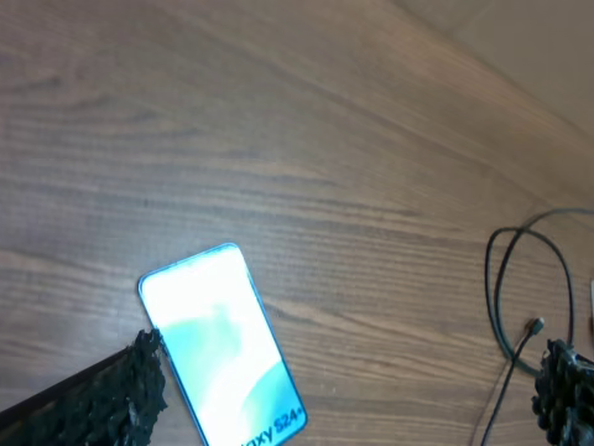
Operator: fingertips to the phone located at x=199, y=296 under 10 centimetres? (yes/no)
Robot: no
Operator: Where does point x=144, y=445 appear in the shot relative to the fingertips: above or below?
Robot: below
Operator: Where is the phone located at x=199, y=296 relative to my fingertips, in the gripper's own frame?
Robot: 11.5 centimetres left, 10.6 centimetres down and 17.0 centimetres forward
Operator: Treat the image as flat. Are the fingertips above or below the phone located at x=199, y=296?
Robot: below
